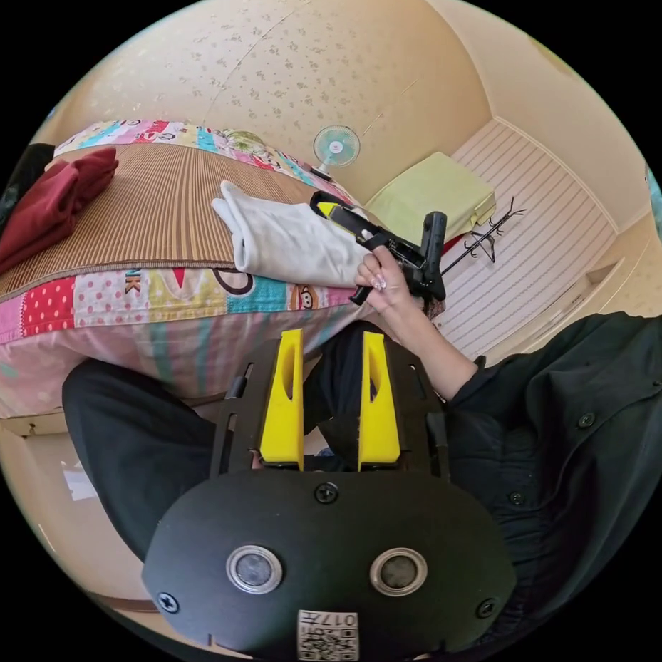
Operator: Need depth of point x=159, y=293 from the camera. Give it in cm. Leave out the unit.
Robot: 21.0
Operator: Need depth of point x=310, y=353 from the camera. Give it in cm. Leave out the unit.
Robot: 57.8
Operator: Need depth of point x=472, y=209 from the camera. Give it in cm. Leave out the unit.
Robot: 157.0
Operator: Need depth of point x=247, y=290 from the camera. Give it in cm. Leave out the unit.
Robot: 30.5
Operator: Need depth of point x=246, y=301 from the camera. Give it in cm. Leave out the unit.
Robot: 30.6
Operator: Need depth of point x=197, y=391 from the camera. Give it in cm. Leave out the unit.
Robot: 39.7
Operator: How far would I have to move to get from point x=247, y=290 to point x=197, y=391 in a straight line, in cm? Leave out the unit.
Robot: 28.4
